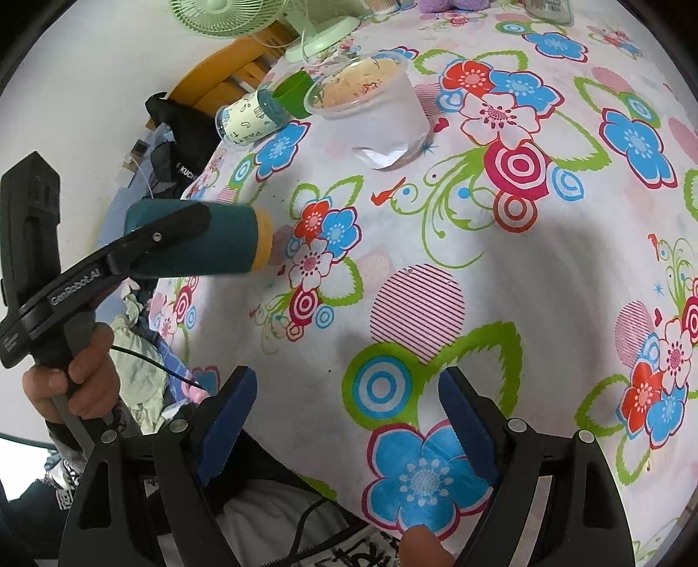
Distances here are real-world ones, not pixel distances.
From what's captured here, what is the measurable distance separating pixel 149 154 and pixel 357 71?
1.381 metres

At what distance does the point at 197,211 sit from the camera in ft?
0.451

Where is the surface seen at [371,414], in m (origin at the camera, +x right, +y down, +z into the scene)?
(0.015, 0.070, 0.154)

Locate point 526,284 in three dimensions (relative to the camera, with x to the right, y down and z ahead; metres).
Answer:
(0.099, -0.008, 0.124)

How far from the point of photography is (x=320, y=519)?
29.0 cm

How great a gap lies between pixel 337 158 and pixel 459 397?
0.706ft

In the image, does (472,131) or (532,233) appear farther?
(472,131)

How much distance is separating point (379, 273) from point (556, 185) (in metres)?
0.135

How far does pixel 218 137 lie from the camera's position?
32.43 inches

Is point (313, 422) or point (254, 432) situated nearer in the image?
point (313, 422)

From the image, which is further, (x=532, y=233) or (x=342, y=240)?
(x=342, y=240)

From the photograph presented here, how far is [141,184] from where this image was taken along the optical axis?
0.909 m

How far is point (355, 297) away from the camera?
0.178 metres

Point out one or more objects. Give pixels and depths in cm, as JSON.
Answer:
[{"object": "flowered tablecloth", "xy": [436, 261], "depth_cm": 15.5}, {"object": "teal cup", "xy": [218, 244], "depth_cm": 15.0}]

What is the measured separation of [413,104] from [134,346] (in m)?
1.269

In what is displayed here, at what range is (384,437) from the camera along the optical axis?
146 millimetres

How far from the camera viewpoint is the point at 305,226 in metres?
0.218

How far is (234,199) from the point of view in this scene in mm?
297
